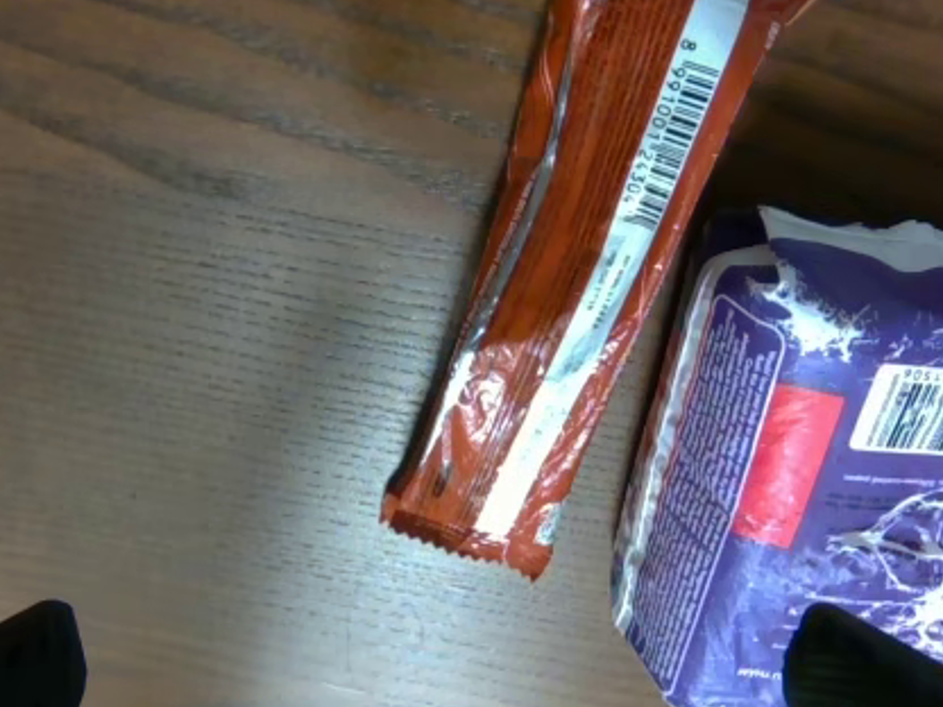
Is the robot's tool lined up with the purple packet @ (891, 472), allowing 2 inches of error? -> Nope
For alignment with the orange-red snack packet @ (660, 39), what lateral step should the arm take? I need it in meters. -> Right: 0.043 meters
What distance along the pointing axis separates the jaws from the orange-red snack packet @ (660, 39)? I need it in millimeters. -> 78 millimeters
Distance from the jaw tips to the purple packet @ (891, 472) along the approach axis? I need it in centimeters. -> 5.3 centimeters
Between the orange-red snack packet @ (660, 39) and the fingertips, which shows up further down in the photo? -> The fingertips
